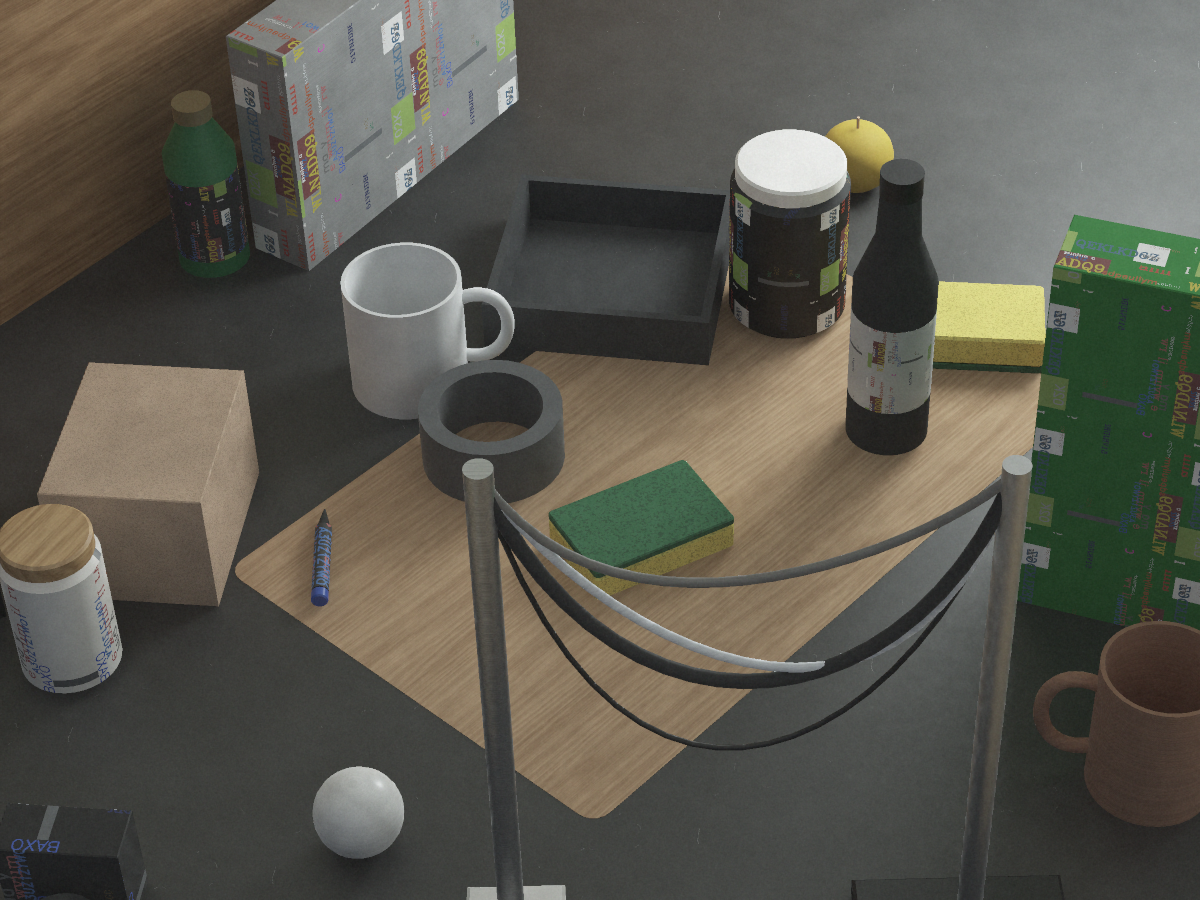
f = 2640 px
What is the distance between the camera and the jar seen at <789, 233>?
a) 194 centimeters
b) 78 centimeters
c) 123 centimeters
a) 194 centimeters

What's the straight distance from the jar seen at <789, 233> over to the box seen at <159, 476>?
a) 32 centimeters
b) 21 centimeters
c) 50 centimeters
c) 50 centimeters

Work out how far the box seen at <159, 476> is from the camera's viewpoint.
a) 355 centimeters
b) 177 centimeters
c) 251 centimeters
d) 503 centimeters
b) 177 centimeters

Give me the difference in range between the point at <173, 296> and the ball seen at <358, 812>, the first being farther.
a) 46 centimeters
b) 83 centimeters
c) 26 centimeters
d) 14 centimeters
a) 46 centimeters

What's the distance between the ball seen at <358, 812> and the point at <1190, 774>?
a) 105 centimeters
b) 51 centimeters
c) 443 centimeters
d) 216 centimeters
b) 51 centimeters

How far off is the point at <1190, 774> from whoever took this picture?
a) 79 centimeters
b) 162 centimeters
b) 162 centimeters

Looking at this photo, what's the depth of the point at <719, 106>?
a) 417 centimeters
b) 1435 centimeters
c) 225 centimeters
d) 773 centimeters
c) 225 centimeters

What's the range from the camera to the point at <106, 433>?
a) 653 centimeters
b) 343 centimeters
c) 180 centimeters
c) 180 centimeters

